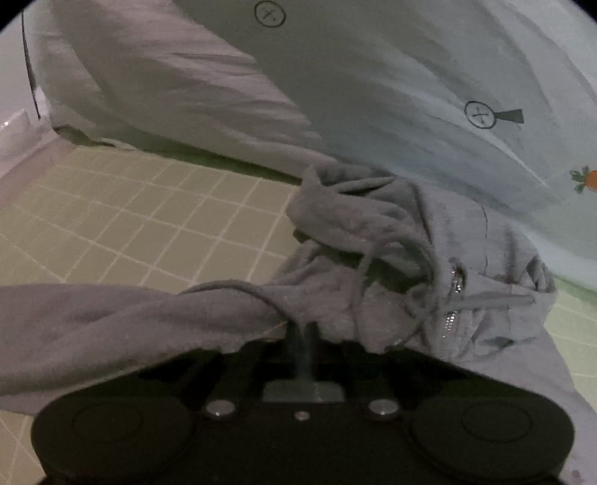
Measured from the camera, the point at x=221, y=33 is 17 centimeters away.
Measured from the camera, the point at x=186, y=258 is 20 centimeters away.
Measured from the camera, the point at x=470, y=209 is 20 centimeters away.
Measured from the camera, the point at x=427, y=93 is 15 centimeters away.
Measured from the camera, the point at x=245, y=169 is 29 centimeters away.
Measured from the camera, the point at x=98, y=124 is 28 centimeters away.
